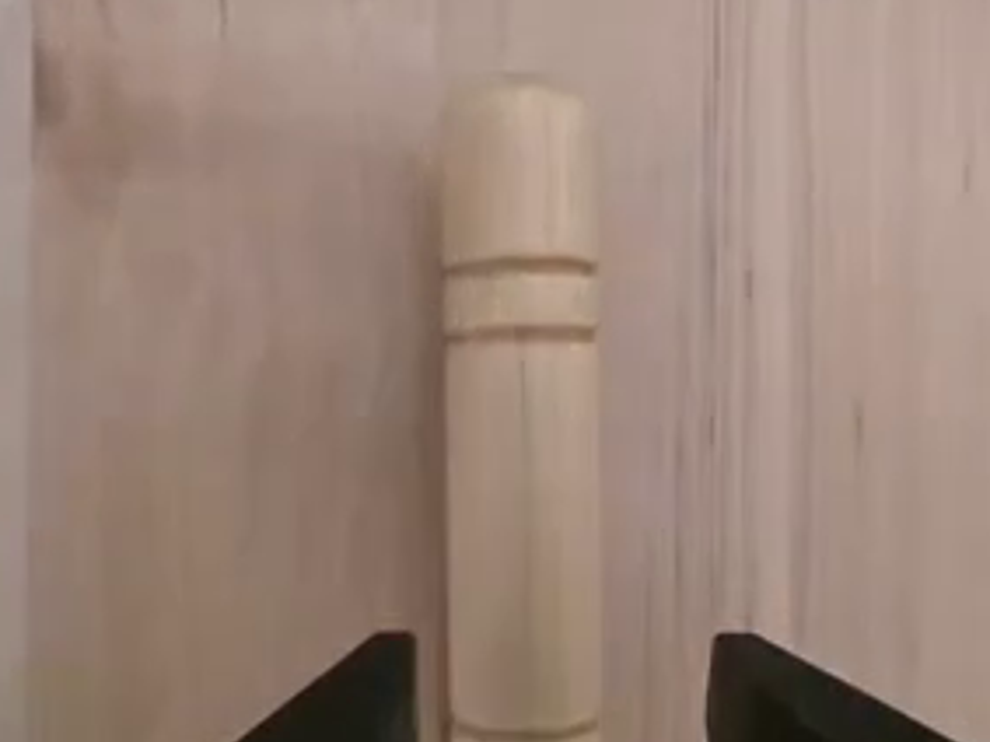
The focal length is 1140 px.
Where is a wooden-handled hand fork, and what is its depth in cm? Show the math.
Pixel: (519, 383)
Endpoints: (446, 598), (599, 598)
Apparent size = 599 - 446 = 153 px
Real size ~ 1.8 cm
Depth = focal length * real size / apparent size = 1140 * 1.8 / 153 = 13.4 cm
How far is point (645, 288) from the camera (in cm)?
14.5
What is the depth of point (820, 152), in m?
0.151
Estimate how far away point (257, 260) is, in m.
0.134
